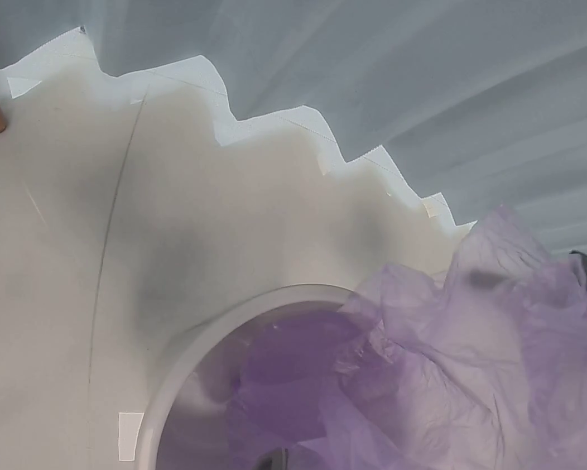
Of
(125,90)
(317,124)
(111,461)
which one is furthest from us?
(317,124)

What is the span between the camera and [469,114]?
0.429m

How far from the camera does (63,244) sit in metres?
0.276

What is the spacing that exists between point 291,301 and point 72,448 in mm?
310

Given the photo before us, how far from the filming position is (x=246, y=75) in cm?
35.2

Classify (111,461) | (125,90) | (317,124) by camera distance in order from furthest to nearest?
(317,124)
(125,90)
(111,461)

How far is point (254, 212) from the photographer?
41.3cm

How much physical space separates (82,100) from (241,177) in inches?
9.74

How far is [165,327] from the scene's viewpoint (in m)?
0.308

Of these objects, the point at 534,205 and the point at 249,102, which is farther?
the point at 534,205

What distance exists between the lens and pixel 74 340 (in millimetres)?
252

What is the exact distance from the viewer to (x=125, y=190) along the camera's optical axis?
0.328 metres

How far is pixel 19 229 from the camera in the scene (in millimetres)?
254

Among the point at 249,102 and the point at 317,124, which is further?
the point at 317,124

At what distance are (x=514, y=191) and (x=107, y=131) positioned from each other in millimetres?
726

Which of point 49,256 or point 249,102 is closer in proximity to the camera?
point 49,256

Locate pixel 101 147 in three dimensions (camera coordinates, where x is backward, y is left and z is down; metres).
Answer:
(-0.327, 0.238, -0.121)

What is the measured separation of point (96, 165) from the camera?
12.54 inches

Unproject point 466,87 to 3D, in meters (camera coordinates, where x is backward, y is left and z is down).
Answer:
(-0.326, -0.214, -0.194)

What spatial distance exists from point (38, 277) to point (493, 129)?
2.198 feet

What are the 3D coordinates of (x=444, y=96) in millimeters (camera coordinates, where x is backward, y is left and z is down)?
(-350, -194, -188)

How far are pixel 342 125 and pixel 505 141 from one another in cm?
27.5

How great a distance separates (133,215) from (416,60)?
405 mm
